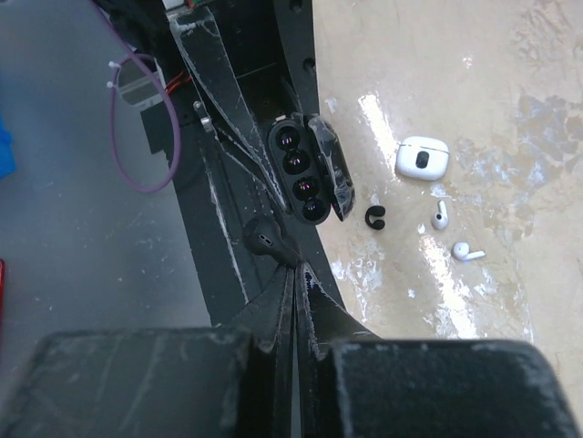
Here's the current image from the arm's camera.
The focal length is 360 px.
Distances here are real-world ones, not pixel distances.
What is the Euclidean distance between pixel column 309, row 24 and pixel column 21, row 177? 50.5cm
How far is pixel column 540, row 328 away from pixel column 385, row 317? 15.0cm
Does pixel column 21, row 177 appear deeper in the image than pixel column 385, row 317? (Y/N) Y
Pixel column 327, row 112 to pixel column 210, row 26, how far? 27.2cm
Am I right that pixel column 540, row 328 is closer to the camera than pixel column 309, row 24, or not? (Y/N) N
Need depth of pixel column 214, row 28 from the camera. 17.6cm
